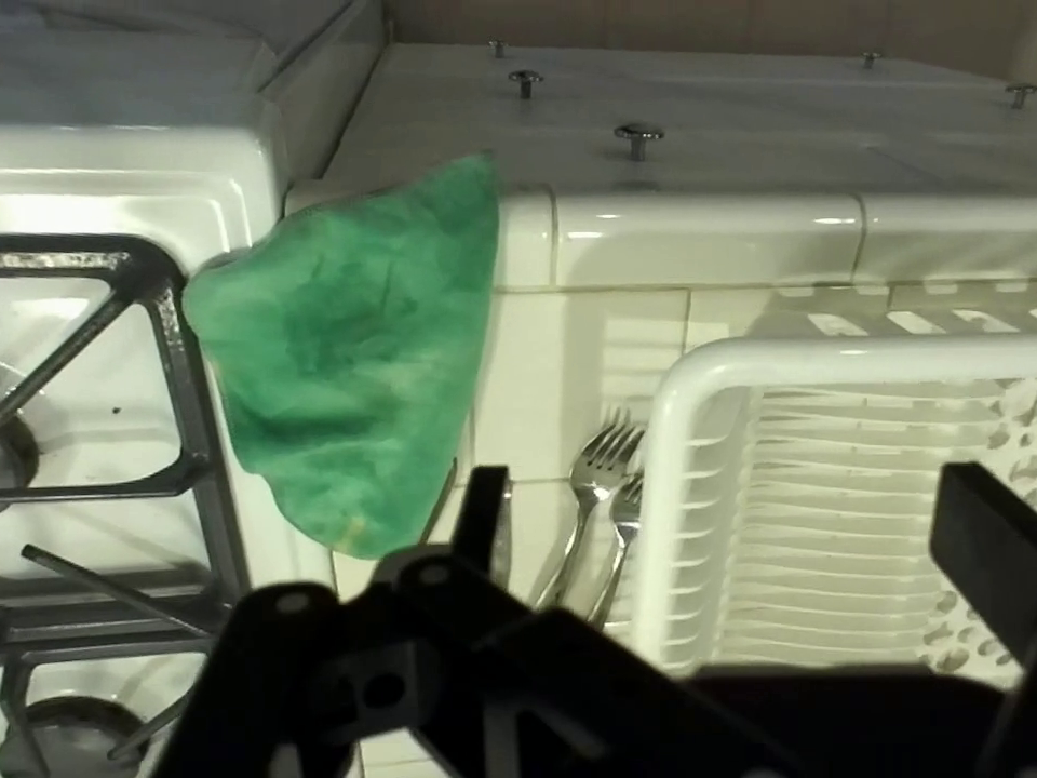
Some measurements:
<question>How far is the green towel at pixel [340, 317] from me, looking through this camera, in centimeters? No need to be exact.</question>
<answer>Approximately 37 cm.</answer>
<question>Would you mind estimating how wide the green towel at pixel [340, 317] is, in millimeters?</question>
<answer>Somewhere near 133 mm.</answer>
